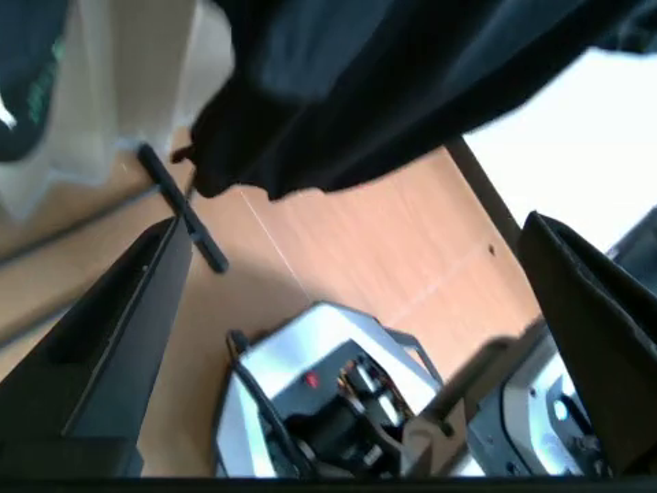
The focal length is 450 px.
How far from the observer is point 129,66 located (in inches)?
33.60

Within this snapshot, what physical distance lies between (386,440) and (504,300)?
2.759ft

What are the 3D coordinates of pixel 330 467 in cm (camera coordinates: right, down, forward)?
(0.3, 48.1, 95.6)

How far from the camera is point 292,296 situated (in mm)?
1286

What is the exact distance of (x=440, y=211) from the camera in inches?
64.73

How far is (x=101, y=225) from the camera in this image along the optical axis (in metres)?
1.116

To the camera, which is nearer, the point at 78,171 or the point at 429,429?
the point at 429,429

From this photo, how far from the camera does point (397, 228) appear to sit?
1538 mm

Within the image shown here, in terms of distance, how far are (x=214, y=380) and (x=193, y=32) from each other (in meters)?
0.797

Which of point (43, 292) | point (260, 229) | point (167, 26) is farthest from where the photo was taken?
point (260, 229)

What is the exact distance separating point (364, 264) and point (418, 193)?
1.265 feet

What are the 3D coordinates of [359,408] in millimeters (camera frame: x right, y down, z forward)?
(72, 388, 1054)

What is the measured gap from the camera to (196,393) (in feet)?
3.565

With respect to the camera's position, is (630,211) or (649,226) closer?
(649,226)

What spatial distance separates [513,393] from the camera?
430 millimetres

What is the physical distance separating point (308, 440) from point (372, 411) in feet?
0.617

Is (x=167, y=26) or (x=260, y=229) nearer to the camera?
(x=167, y=26)

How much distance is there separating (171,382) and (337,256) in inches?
23.81

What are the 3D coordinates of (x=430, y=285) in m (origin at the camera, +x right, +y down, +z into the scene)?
(0.346, 0.133, 1.515)

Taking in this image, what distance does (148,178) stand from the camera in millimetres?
1198

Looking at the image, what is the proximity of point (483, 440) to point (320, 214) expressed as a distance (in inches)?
41.88

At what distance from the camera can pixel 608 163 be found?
1.326m

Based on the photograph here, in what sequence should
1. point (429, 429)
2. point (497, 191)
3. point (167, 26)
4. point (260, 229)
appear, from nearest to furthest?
point (429, 429) < point (167, 26) < point (260, 229) < point (497, 191)
